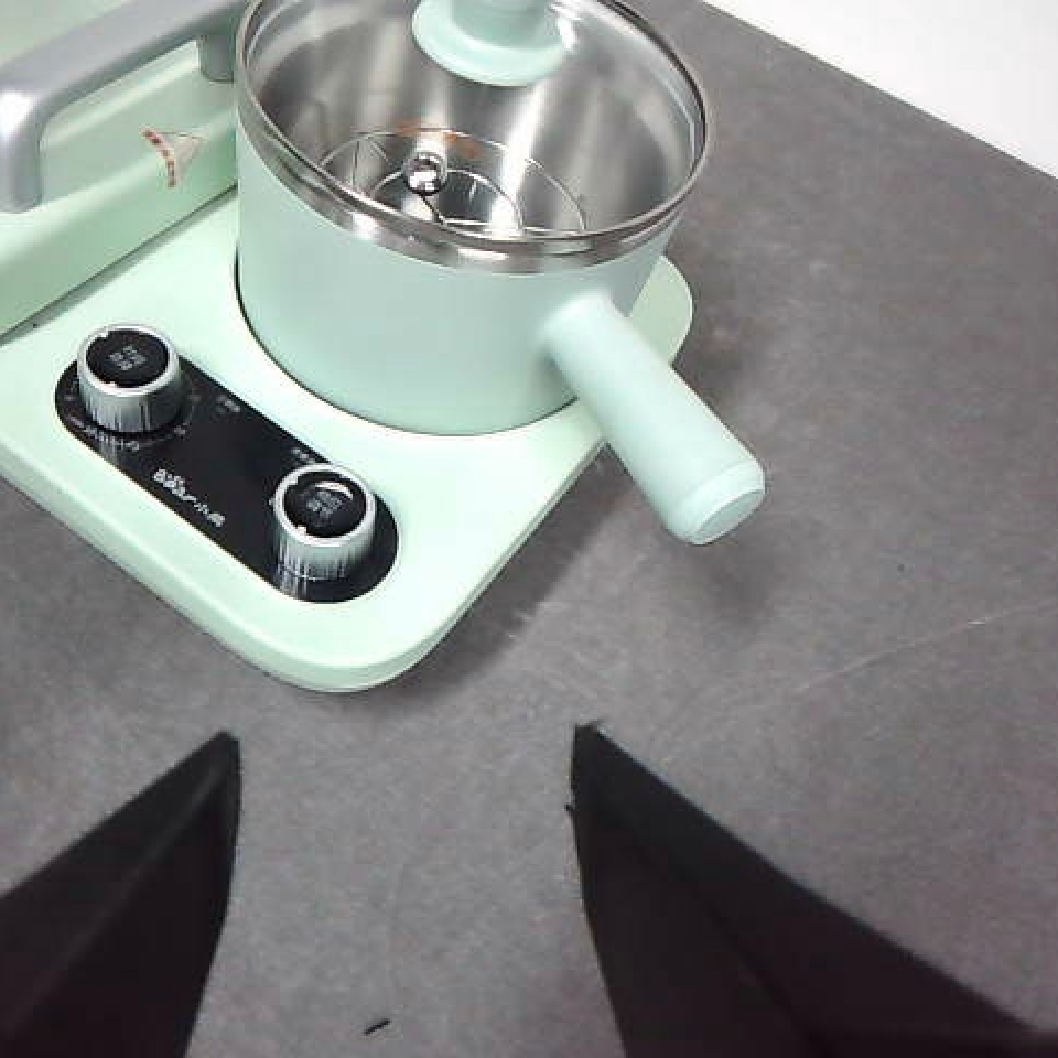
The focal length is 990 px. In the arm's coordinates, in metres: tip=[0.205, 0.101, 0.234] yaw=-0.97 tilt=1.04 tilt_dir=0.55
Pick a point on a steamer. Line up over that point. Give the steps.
Steamer: pixel (408, 311)
Spot straight below the gripper: below the image
Error right in the image ≈ 0.009 m
Error up in the image ≈ 0.193 m
Image right, in the arm's axes = (cos(yaw), sin(yaw)) = (cos(-0.97), sin(-0.97)) = (0.565, -0.825)
Image up, in the arm's axes = (-sin(yaw), cos(yaw)) = (0.825, 0.565)
Move = error right · image right + error up · image up = 0.009 · (0.565, -0.825) + 0.193 · (0.825, 0.565) = (0.164, 0.102) m
New position = tip + move = (0.205, 0.101) + (0.164, 0.102) = (0.369, 0.203) m
Length of the move = √(0.164² + 0.102²) = 0.193 m
Lined up to begin with (within 0.02 m)? 0.193 ≥ 0.02, so no
